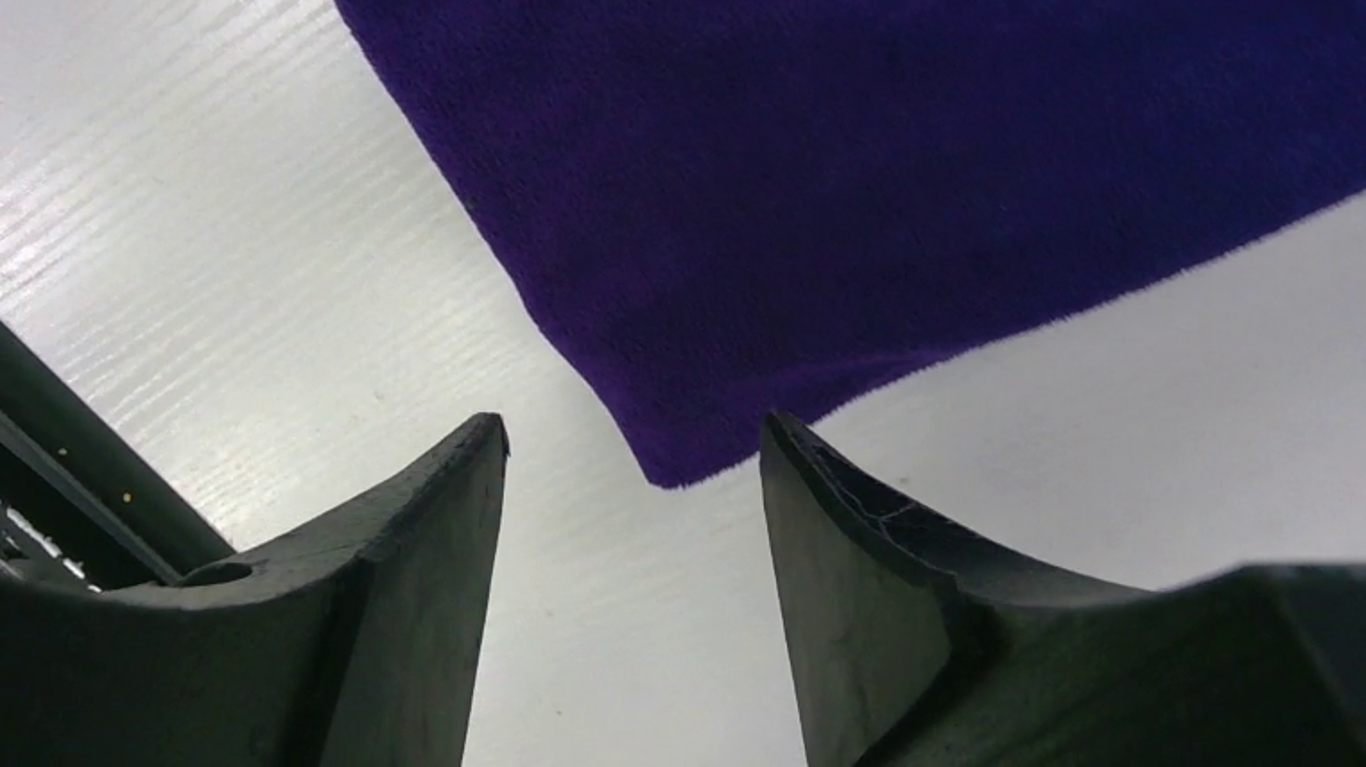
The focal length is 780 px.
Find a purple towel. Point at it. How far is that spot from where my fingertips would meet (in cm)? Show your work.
Where the fingertips would meet: at (629, 427), depth ≈ 15.0 cm
Purple towel: at (829, 138), depth ≈ 16.2 cm
Forward = object depth - fingertip depth = 16.2 - 15.0 = 1.2 cm
Right of the fingertips ≈ 4.2 cm
Down from the fingertips ≈ -5.9 cm
Straight-line distance = sqrt(forward^2 + right^2 + down^2) = sqrt(1.2^2 + 4.2^2 + (-5.9)^2) = 7.3 cm
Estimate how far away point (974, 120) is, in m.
0.159
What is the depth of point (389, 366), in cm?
19.5
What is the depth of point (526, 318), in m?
0.187
